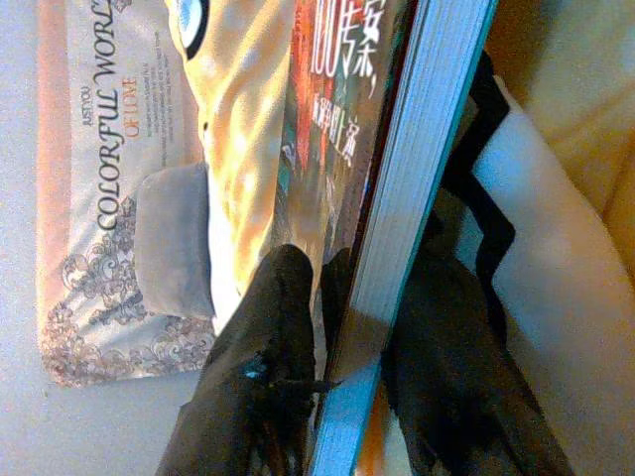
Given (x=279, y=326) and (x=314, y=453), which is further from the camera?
(x=314, y=453)

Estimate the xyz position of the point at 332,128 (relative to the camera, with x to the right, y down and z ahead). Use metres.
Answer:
(0.004, -0.026, 0.095)

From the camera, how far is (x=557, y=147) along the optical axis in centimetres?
8.0

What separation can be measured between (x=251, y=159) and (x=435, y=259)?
0.17 m

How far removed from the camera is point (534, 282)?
7.4 centimetres

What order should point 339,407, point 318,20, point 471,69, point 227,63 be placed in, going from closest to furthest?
point 471,69 < point 339,407 < point 318,20 < point 227,63

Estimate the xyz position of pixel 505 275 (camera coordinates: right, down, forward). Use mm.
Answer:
(36, 7, 76)

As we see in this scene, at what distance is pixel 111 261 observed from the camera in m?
1.06

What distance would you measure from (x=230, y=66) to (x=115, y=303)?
1017mm

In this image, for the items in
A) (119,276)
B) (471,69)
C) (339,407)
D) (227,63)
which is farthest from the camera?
(119,276)

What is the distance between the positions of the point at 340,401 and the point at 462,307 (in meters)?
0.03

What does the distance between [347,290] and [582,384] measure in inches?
1.75

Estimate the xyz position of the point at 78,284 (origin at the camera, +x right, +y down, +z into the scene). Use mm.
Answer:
(-622, 124, 1059)

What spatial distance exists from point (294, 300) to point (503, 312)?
0.132 feet

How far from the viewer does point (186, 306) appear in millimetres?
929

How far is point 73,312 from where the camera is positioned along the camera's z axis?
1059 mm

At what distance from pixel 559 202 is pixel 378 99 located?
0.04 metres

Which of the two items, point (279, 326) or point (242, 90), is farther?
point (242, 90)

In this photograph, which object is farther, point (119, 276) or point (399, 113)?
point (119, 276)

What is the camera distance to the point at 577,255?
7.1cm

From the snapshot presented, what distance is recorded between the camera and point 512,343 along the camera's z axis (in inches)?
3.03

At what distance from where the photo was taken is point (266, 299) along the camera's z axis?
0.232 feet

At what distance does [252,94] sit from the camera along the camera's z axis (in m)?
0.21
